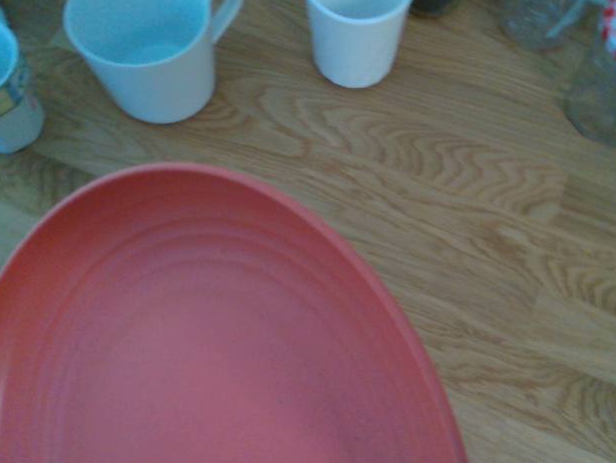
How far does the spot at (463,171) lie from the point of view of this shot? About 0.461 m.
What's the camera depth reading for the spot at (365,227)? About 0.447 m.
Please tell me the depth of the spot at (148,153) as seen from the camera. About 0.480 m.
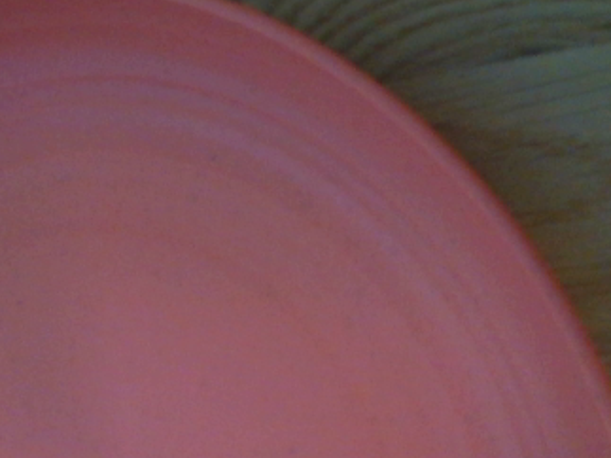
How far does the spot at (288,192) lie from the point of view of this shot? About 0.181 m.
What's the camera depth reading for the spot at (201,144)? About 0.185 m.
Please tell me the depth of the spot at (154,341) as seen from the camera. About 0.193 m.
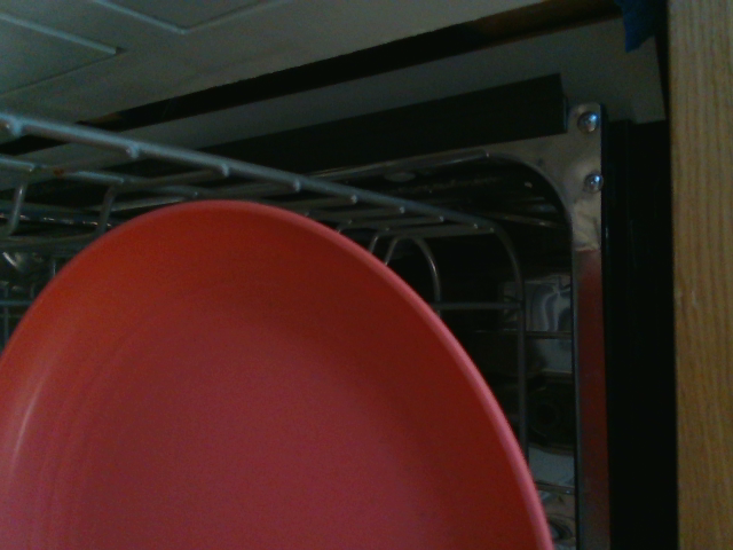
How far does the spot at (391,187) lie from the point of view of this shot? About 0.392 m.
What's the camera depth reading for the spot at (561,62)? About 0.303 m.
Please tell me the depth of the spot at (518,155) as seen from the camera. About 0.319 m.
